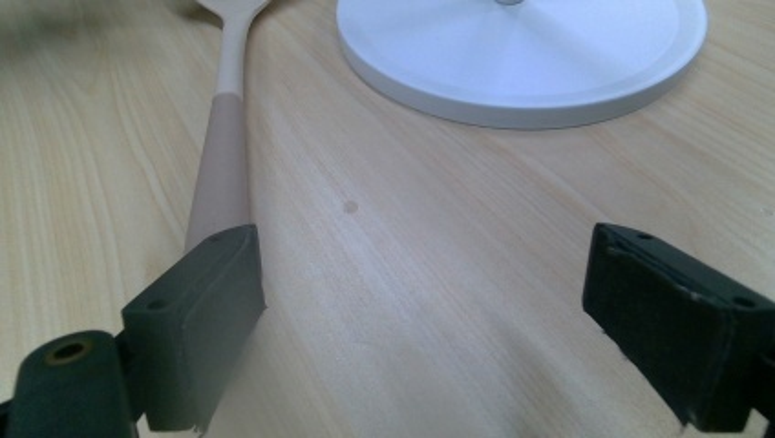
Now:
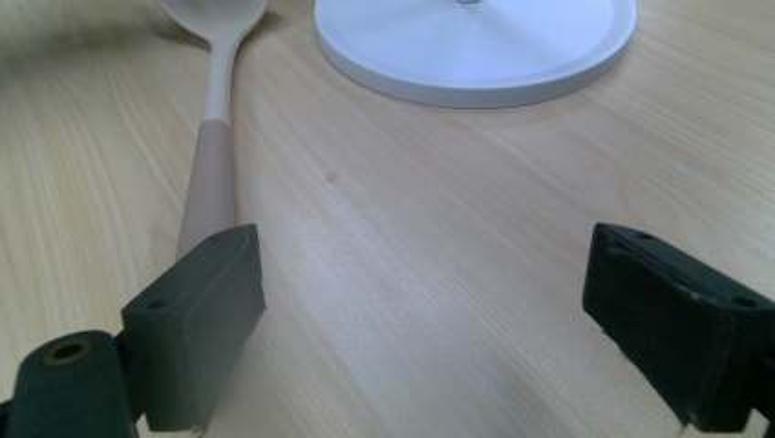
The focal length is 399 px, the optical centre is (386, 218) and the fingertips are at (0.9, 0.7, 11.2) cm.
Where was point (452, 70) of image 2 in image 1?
[490, 84]
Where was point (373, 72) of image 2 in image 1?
[402, 84]
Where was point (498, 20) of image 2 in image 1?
[543, 26]
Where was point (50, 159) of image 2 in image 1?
[43, 169]
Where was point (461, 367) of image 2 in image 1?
out of view
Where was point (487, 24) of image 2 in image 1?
[529, 30]
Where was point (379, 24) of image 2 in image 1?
[408, 27]
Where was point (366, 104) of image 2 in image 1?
[392, 121]
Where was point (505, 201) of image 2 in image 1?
[550, 245]
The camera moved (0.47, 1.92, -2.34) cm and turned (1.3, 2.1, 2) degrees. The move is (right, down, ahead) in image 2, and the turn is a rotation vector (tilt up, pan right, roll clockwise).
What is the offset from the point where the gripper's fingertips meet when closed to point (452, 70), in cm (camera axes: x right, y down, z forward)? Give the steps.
Same point in image 1: (490, 84)
Lens distortion: small
Corrected for the turn = (490, 84) rotated by (-1.3, -2.1, -2) degrees = (469, 92)
Parallax in y = 92 - 70 = 22 px
Pixels from centre = 92 - 218 = -126 px
Depth = (focal length × move down - pixels from centre × move ahead) / parallax = (399 × 1.92 - (-126) × (-2.34)) / 22 = (766.08 - 294.84) / 22 = 471.24 / 22 = 21.4 cm
Right of the camera = (x - centre x) × depth / focal length = (452 - 386) × 21.4 / 399 = 3.5 cm
Down from the camera = (y - centre y) × depth / focal length = (70 - 218) × 21.4 / 399 = -7.9 cm
Offset = (right, down, depth) - fingertips = (3.5, -7.9, 21.4) - (0.9, 0.7, 11.2) = (2.6, -8.6, 10.2) cm
Would closing now pinch that exact spot? no
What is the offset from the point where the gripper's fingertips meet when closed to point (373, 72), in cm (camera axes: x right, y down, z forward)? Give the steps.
Same point in image 1: (402, 84)
Lens distortion: small
Corrected for the turn = (402, 84) rotated by (-1.3, -2.1, -2) degrees = (383, 94)
Parallax in y = 94 - 72 = 22 px
Pixels from centre = 94 - 218 = -124 px
Depth = (focal length × move down - pixels from centre × move ahead) / parallax = (399 × 1.92 - (-124) × (-2.34)) / 22 = (766.08 - 290.16) / 22 = 475.92 / 22 = 21.6 cm
Right of the camera = (x - centre x) × depth / focal length = (373 - 386) × 21.6 / 399 = -0.7 cm
Down from the camera = (y - centre y) × depth / focal length = (72 - 218) × 21.6 / 399 = -7.9 cm
Offset = (right, down, depth) - fingertips = (-0.7, -7.9, 21.6) - (0.9, 0.7, 11.2) = (-1.6, -8.6, 10.4) cm
Would closing now pinch that exact spot? no
